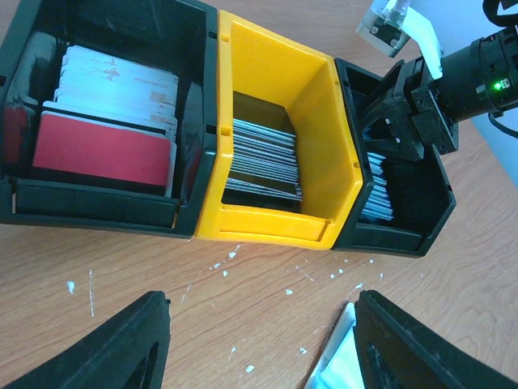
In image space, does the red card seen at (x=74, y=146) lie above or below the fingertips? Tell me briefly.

In the shot, the red card seen at (x=74, y=146) is above the fingertips.

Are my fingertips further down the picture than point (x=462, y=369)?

No.

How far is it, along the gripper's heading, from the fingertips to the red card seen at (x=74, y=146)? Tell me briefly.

13.2 centimetres from the fingertips.

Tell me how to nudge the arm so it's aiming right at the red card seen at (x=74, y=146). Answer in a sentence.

The offset is 12.5 centimetres to the left and 1.3 centimetres up.

